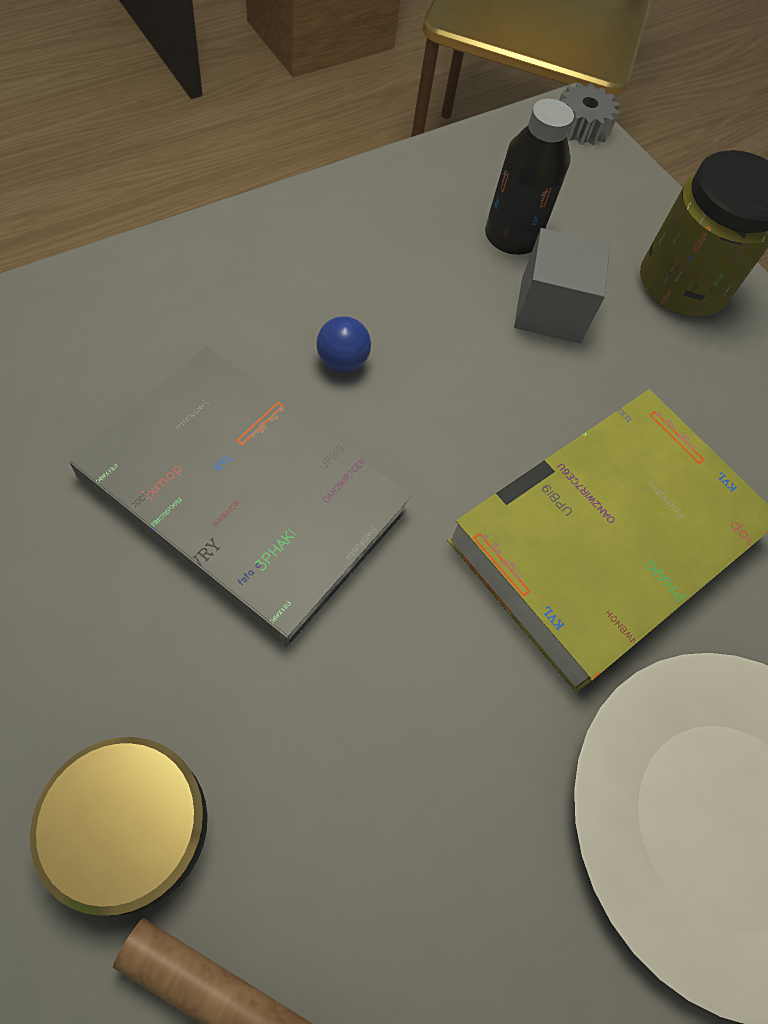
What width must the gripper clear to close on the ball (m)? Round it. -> 0.04 m.
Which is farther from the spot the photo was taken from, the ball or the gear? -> The gear.
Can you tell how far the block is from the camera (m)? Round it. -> 0.56 m.
